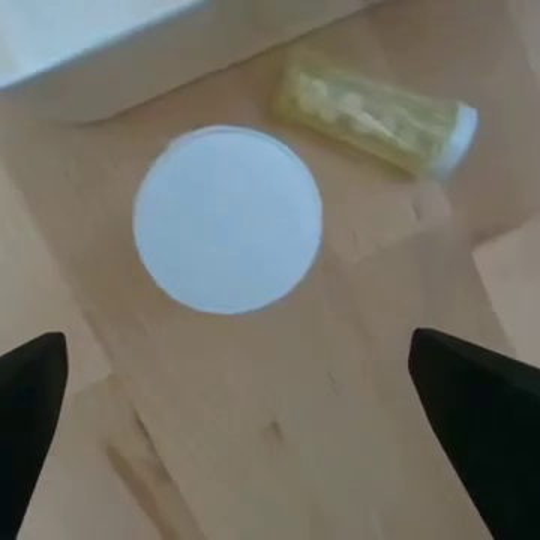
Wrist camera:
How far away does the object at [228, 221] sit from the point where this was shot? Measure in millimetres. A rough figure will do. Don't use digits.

One hundred fifteen millimetres.

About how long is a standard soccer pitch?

A standard soccer pitch is about 105 metres long.

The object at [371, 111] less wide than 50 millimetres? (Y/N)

Y.

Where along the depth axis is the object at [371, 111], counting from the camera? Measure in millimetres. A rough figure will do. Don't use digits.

One hundred sixty-five millimetres.

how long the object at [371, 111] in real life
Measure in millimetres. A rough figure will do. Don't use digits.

Sixty-five millimetres.

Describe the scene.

A round white disc or lid sits on a light wooden surface, near a yellowish see-through container lying on its side with pale pieces inside. Part of a white box-like object shows at the top left, and two dark gripper fingers come in from the lower left and right.

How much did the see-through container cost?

Can't tell from the photo.

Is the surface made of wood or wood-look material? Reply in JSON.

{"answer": "yes"}

